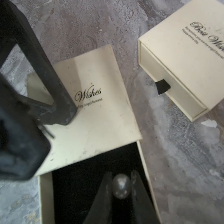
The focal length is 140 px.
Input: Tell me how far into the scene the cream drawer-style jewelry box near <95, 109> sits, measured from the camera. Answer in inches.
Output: 4.0 in
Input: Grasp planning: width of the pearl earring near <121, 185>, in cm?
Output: 1.1 cm
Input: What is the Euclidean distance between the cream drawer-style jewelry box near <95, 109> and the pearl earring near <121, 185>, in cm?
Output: 5.0 cm
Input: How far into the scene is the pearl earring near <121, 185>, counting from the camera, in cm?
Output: 7.9 cm
